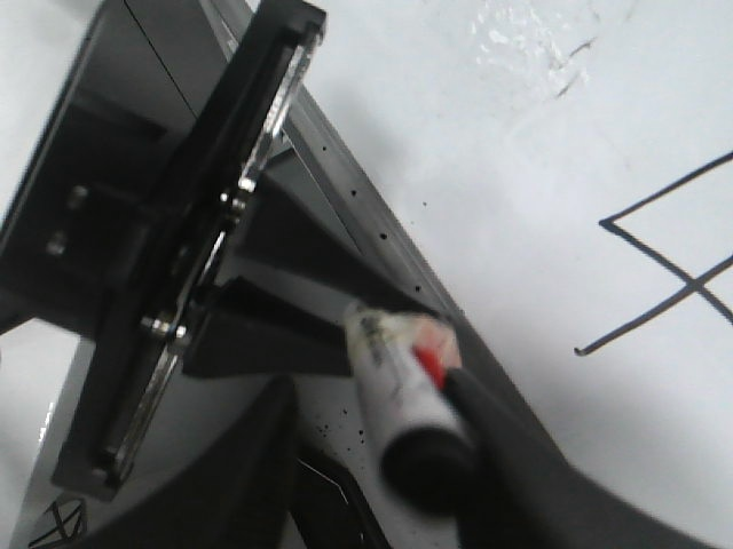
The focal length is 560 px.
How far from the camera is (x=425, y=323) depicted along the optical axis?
14.8 cm

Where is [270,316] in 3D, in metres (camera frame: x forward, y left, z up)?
(0.166, 0.030, -0.016)

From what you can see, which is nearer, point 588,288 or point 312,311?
point 312,311

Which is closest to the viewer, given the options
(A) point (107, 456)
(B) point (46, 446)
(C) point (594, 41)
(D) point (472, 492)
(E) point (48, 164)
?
(D) point (472, 492)

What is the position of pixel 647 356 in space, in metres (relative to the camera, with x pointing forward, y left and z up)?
(0.196, -0.096, -0.033)

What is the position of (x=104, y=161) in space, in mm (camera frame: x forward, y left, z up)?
(142, 67, 25)

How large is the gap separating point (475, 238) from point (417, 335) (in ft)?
0.37

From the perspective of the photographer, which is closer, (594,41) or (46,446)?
(594,41)

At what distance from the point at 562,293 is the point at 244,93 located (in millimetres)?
137

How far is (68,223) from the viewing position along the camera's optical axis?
141 mm

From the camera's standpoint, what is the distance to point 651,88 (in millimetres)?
192

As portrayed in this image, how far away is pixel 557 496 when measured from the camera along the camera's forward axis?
0.231 ft

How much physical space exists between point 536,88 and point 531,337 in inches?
3.87

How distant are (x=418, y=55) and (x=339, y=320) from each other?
0.14 metres

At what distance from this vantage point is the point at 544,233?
0.22m

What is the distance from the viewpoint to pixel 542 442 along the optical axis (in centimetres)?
8.4

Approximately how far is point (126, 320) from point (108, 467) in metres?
0.05

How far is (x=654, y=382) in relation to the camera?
0.20 metres

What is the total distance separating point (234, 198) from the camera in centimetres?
15.7

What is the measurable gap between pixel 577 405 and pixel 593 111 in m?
0.11

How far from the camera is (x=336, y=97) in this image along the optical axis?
0.978 ft

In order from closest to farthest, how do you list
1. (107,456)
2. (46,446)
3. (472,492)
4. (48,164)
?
(472,492)
(48,164)
(107,456)
(46,446)

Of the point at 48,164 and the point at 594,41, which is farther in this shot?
the point at 594,41
